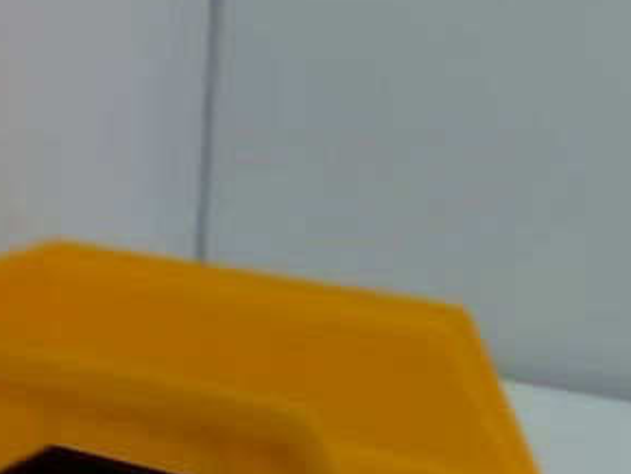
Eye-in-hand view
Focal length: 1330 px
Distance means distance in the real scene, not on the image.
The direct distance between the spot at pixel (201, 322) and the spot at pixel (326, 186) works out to 12.9 inches.
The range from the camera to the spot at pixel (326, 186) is 32.7 inches.
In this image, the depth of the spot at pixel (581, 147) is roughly 30.7 inches.
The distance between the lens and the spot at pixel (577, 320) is 31.5 inches.
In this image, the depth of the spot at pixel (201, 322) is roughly 20.2 inches.
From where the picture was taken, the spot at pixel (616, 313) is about 31.2 inches away.
